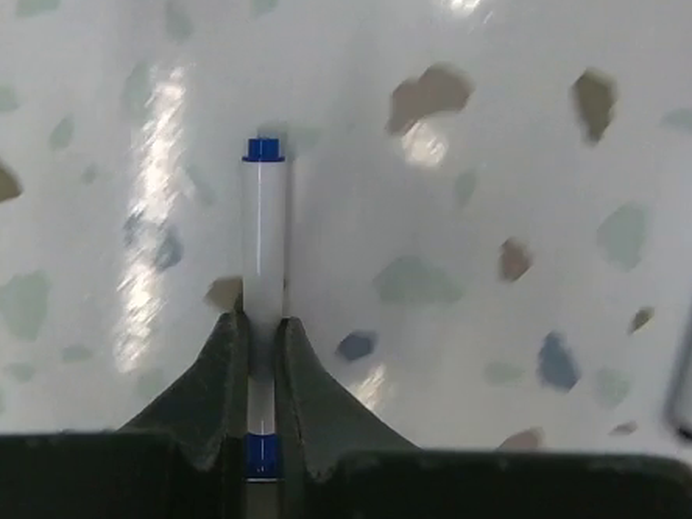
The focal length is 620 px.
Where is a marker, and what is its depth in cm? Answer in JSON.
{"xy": [264, 165], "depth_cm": 13.6}
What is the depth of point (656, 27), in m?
0.127
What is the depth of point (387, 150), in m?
0.140
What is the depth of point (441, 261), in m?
0.146
